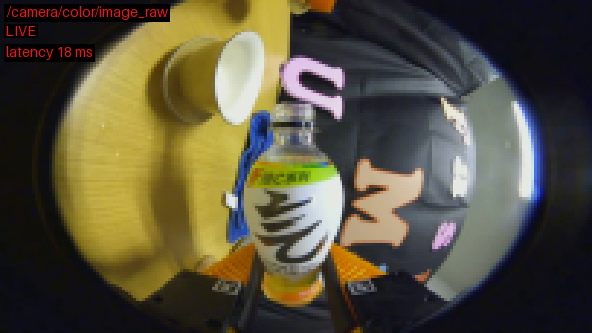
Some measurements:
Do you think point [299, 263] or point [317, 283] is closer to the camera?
It's point [299, 263].
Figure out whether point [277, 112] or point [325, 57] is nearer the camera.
Looks like point [277, 112].
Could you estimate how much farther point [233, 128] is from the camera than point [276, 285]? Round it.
Looks like 0.22 m.
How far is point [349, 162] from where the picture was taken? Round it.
Roughly 0.58 m.
